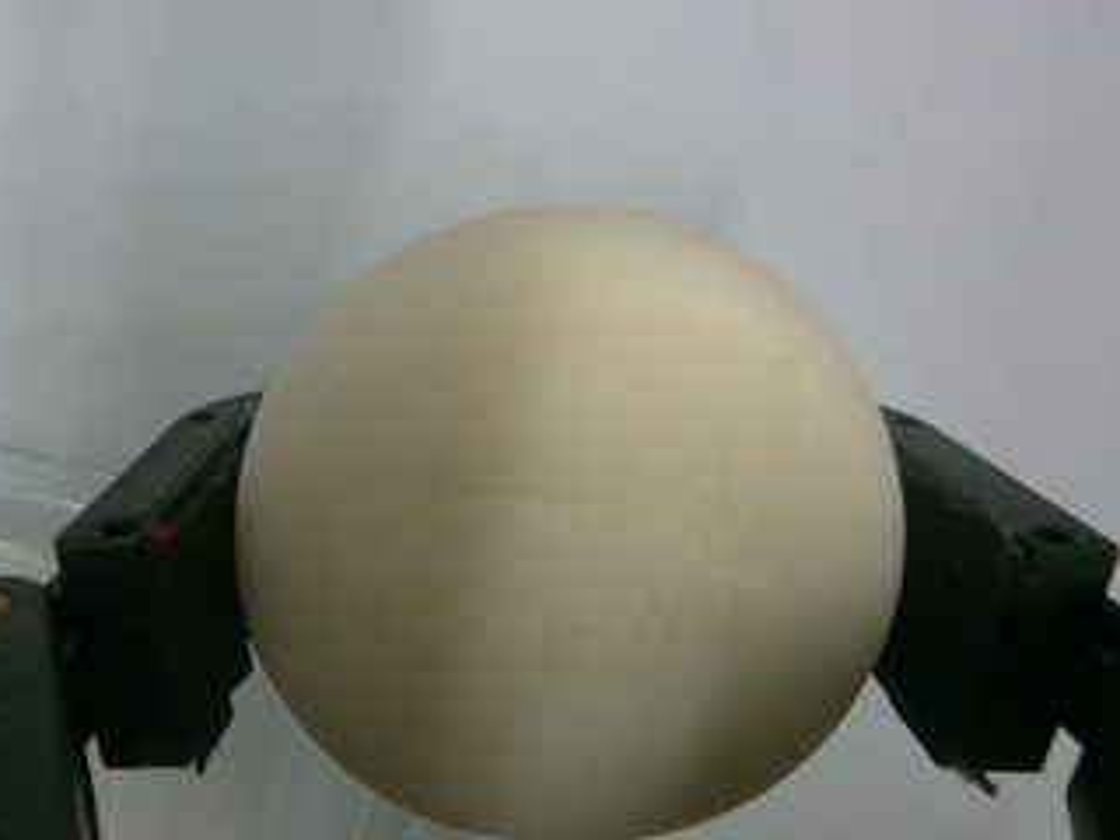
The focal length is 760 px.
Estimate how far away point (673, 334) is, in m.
0.069
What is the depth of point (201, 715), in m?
0.075
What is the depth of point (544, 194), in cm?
14.0
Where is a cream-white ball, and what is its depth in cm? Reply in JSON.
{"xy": [568, 544], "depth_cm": 7.0}
